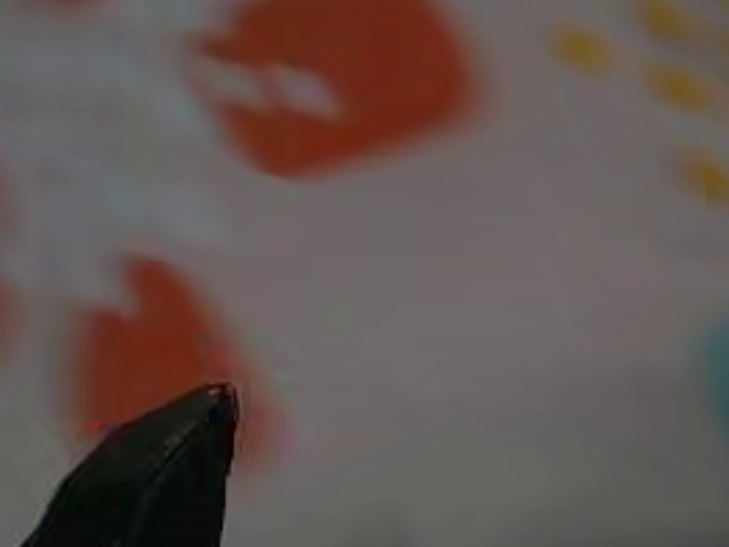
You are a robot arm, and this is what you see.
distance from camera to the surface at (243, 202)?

10.3 inches

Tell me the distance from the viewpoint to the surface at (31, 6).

12.5 inches

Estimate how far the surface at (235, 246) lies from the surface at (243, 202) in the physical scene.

0.5 inches

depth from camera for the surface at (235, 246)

10.0 inches

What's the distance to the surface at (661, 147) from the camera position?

10.1 inches

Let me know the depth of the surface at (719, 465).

8.7 inches

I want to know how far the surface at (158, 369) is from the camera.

9.5 inches

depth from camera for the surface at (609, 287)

9.3 inches

